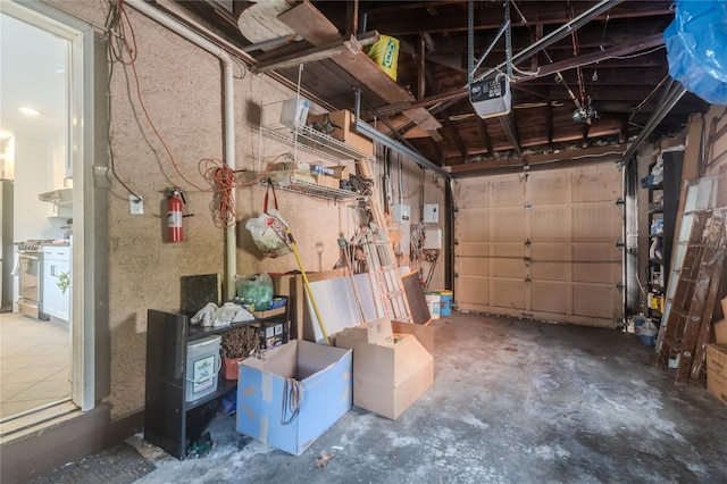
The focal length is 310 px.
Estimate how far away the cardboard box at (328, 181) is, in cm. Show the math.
Edge pixels: (313, 176), (340, 182)
Actual span ~ 25.9 cm
Apparent span = sqrt((340 - 313)**2 + (182 - 176)**2) = 28 px
Depth = focal length * actual span / apparent span = 310 * 25.9 / 28 = 286.8 cm
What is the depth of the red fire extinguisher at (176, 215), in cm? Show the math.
Edge pixels: (175, 188), (175, 243)
Actual span ~ 36.8 cm
Apparent span = 243 - 188 = 55 px
Depth = focal length * actual span / apparent span = 310 * 36.8 / 55 = 207.4 cm
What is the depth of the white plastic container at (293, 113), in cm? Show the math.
Edge pixels: (295, 97), (295, 128)
Actual span ~ 25.5 cm
Apparent span = 128 - 97 = 31 px
Depth = focal length * actual span / apparent span = 310 * 25.5 / 31 = 255.0 cm
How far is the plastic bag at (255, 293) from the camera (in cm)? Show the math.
Edge pixels: (260, 273), (260, 310)
Actual span ~ 28.0 cm
Apparent span = 310 - 273 = 37 px
Depth = focal length * actual span / apparent span = 310 * 28.0 / 37 = 234.6 cm
